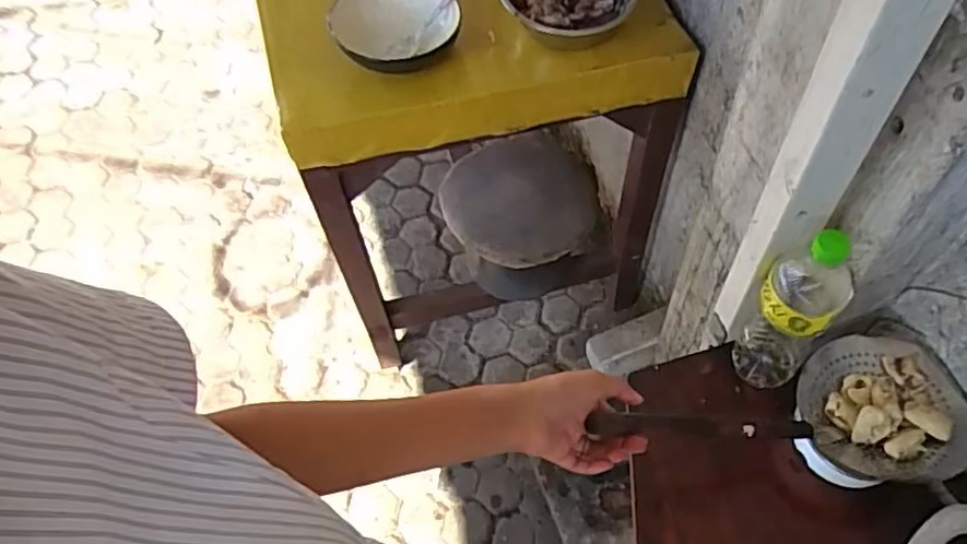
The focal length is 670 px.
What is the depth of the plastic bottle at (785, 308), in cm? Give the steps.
Edge pixels: (848, 236), (739, 377)
True size ≈ 18.4 cm
Size in pixels = √((848 - 739)² + (377 - 236)²) = 178 px
Depth = focal length × true size / size in pixels = 670 × 18.4 / 178 = 69.3 cm
